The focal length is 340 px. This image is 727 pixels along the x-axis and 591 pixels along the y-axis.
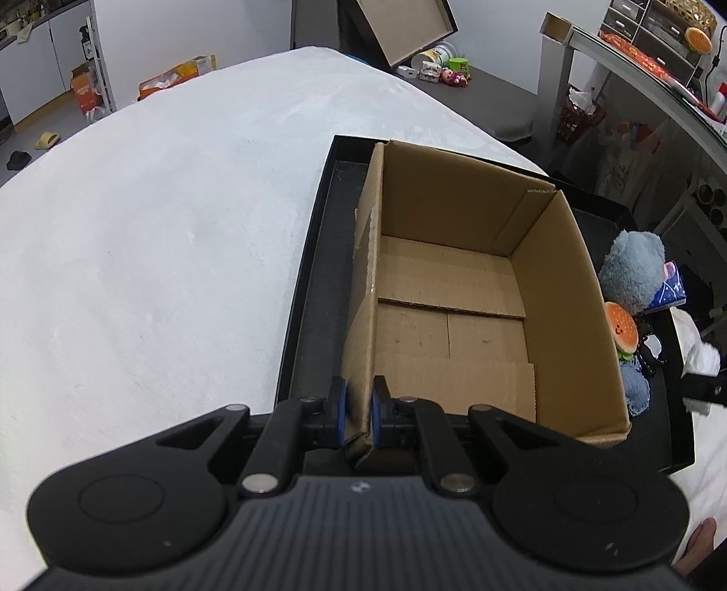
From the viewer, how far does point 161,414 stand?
199 mm

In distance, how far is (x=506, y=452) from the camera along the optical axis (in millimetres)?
67

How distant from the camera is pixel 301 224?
11.91 inches

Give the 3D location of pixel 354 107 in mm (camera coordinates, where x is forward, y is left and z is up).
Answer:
(438, 7, 291)

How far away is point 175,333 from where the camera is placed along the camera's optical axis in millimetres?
233

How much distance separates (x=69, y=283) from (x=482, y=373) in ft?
1.242

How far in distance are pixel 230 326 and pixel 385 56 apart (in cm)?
66.1

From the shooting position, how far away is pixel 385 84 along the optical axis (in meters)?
0.489

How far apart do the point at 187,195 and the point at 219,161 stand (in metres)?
0.066

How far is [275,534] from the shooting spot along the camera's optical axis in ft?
0.146

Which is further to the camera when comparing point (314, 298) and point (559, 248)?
point (314, 298)

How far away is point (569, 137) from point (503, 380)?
593 mm

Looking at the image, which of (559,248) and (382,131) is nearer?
(559,248)

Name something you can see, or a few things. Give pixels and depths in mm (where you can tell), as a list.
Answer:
- empty cardboard box (454, 309): 253 mm
- white bed cover (159, 227): 287 mm
- floor (67, 121)
- black tray (314, 291): 265 mm

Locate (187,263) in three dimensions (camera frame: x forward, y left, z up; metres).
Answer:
(0.268, 0.150, 0.037)

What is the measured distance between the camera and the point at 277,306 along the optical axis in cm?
25.5

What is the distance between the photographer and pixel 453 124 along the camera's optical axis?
0.436 meters

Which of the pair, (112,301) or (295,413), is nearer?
(295,413)
